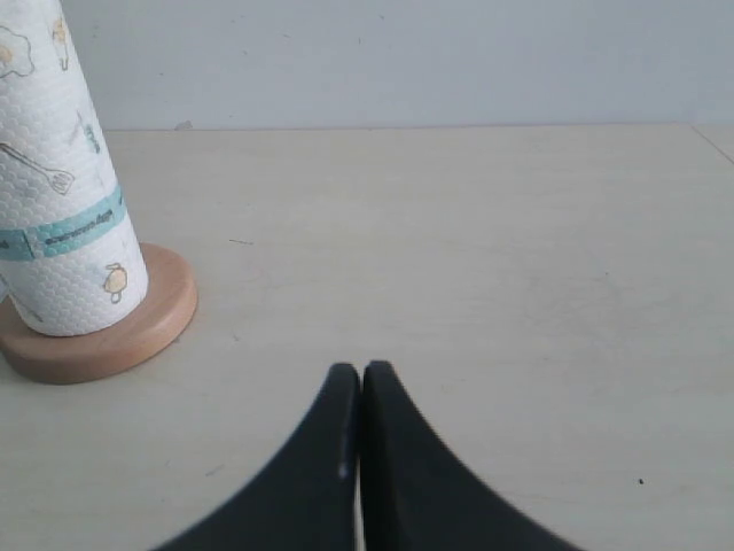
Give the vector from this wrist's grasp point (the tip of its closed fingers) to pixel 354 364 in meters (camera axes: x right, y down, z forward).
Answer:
(-0.006, 0.041, 0.245)

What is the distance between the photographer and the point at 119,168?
60.6 centimetres

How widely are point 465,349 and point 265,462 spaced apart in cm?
14.6

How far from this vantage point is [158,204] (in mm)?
540

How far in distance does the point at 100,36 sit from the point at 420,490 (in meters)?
0.674

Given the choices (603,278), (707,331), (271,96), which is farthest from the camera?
(271,96)

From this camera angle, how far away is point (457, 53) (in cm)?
62.5

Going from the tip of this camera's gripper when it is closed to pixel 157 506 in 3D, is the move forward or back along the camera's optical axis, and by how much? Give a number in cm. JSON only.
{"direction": "forward", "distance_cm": 16.8}

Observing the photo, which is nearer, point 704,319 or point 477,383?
point 477,383

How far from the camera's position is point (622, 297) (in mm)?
416

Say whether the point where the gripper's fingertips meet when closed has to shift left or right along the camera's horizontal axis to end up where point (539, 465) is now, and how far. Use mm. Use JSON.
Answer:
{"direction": "right", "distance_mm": 93}

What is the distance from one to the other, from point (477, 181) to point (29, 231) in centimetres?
39.6

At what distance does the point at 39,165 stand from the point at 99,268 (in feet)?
0.243

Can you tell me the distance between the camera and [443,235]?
0.487m

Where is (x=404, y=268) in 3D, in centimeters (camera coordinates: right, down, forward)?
(3.1, 1.3, 45.1)

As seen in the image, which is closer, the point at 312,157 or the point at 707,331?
the point at 707,331

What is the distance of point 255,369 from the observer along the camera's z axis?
36.3 centimetres

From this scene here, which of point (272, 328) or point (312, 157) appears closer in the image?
point (272, 328)

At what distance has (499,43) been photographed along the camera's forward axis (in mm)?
619

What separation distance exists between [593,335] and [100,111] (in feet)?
1.937

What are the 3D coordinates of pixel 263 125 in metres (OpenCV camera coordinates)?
(-0.123, -0.151, 0.680)

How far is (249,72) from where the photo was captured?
2.102 ft

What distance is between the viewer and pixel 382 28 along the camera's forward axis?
610 mm

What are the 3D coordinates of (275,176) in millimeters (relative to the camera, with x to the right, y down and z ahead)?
(-93, -78, 585)

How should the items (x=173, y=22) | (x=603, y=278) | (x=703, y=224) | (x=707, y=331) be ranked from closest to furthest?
(x=707, y=331) → (x=603, y=278) → (x=703, y=224) → (x=173, y=22)

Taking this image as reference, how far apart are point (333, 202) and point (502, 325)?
0.708 feet

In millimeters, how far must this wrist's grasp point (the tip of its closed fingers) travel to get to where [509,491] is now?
207
